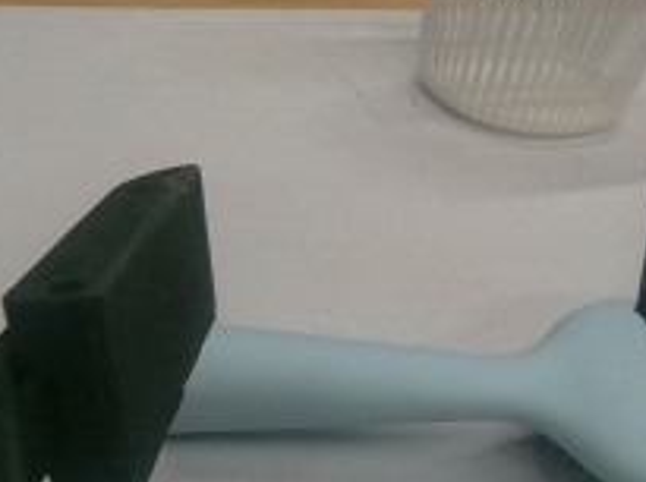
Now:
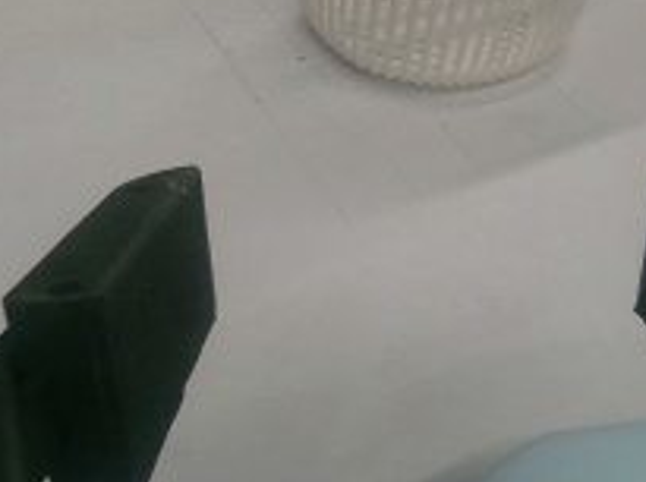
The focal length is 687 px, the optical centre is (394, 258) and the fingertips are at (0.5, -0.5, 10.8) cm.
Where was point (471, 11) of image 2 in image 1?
[545, 92]
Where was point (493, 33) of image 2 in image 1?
[562, 106]
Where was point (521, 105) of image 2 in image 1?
[584, 153]
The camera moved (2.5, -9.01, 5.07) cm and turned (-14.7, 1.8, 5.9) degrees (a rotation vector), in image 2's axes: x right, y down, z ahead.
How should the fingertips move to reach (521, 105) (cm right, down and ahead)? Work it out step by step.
Same point in image 1: (584, 153)
Lens distortion: small
Without the rotation = (584, 153) rotated by (14.7, -1.8, -5.9) degrees = (553, -57)
Parallax in y = -57 - 105 = -162 px
Pixels from centre = -57 - 258 = -315 px
Depth = (focal length * move down - pixels from centre * move ahead) / parallax = (687 * (-9.01) - (-315) * 5.07) / (-162) = (-6189.87 - (-1597.05)) / (-162) = -4592.82 / (-162) = 28.4 cm
Right of the camera = (x - centre x) * depth / focal length = (521 - 394) * 28.4 / 687 = 5.3 cm
Down from the camera = (y - centre y) * depth / focal length = (105 - 258) * 28.4 / 687 = -6.3 cm
From the fingertips = (right, down, depth) - fingertips = (5.3, -6.3, 28.4) - (0.5, -0.5, 10.8) = (4.8, -5.8, 17.6) cm
Is that point where the fingertips would close? no
